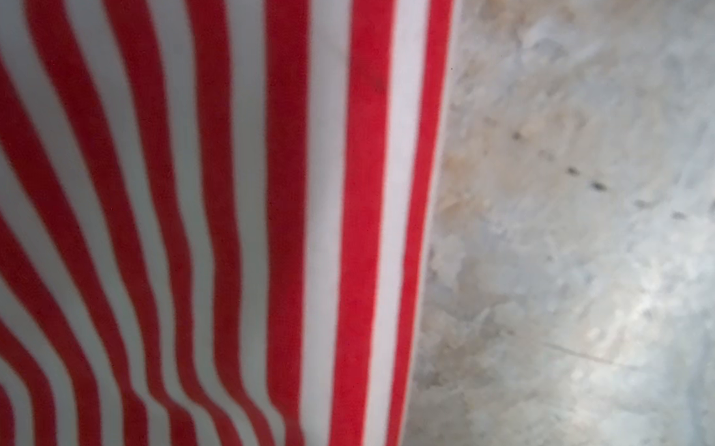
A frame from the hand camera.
distance from camera to the striped cloth near column 120, row 237? A rough figure will do. The camera is 3 in from the striped cloth near column 120, row 237.
Please tell me the depth of the point at column 304, row 431 as seen from the camera. A rough figure will do. I'd say 3 in.
What's the distance from my viewpoint to the point at column 250, row 434? A rough figure will do. Close to 3 in.
